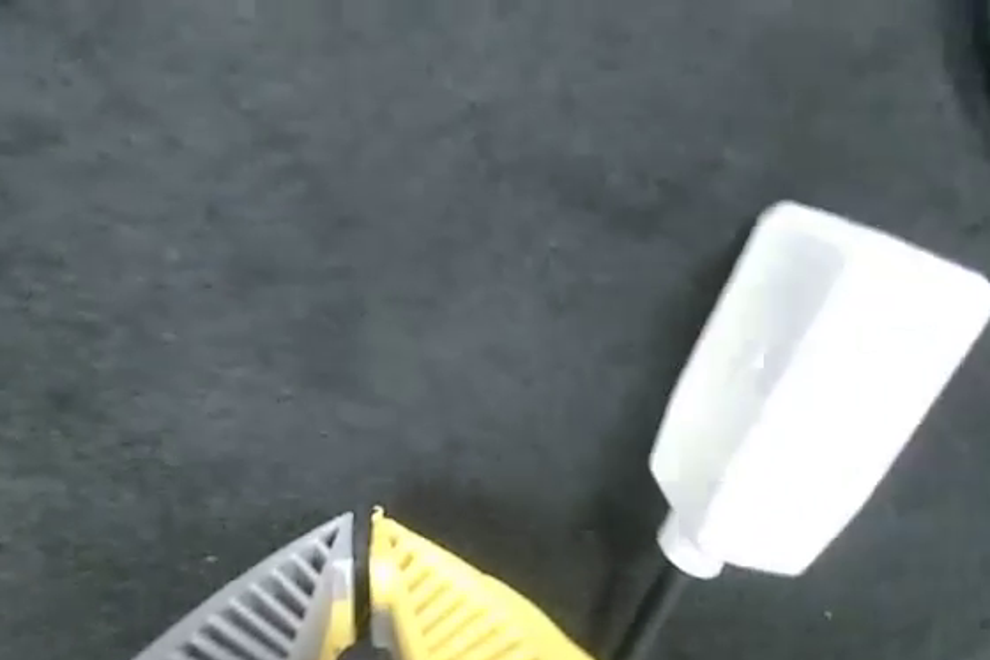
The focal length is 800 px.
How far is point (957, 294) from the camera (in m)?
0.101
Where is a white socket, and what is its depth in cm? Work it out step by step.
Location: (814, 416)
Endpoints: (693, 351), (897, 456)
Size in the image = √((897 - 693)² + (456 - 351)²) = 229 px
Physical size ≈ 3.2 cm
Depth = focal length · physical size / size in the image = 800 · 3.2 / 229 = 11.2 cm
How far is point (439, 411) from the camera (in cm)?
13.7
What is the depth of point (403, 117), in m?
0.118
